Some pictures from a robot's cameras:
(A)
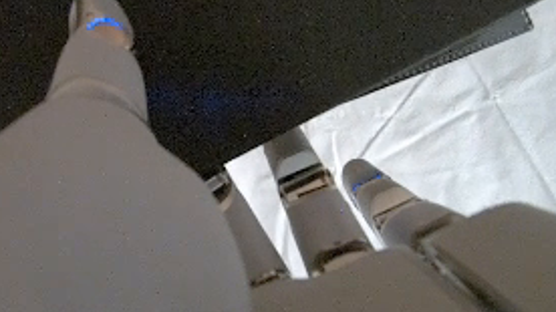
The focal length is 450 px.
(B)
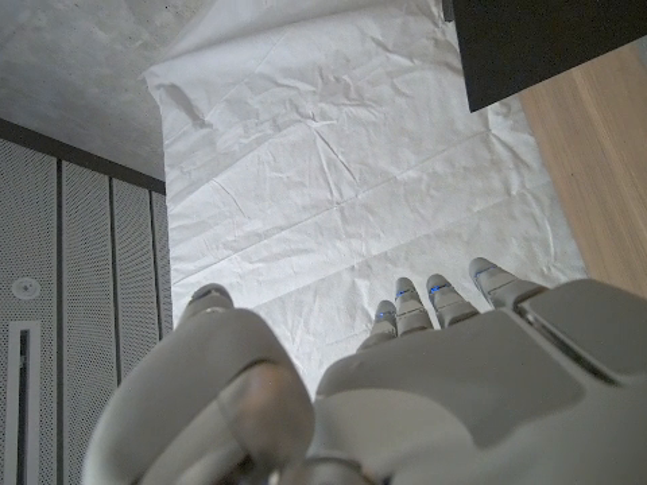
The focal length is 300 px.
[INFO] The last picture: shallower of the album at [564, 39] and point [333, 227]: the album at [564, 39]
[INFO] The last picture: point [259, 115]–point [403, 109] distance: 0.354m
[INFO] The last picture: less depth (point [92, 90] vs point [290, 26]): point [290, 26]
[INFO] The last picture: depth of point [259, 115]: 0.742m
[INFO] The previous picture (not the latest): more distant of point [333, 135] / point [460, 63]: point [333, 135]
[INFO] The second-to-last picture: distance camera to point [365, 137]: 0.569m
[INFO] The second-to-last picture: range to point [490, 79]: 0.499m
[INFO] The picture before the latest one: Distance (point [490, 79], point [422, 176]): 0.114m
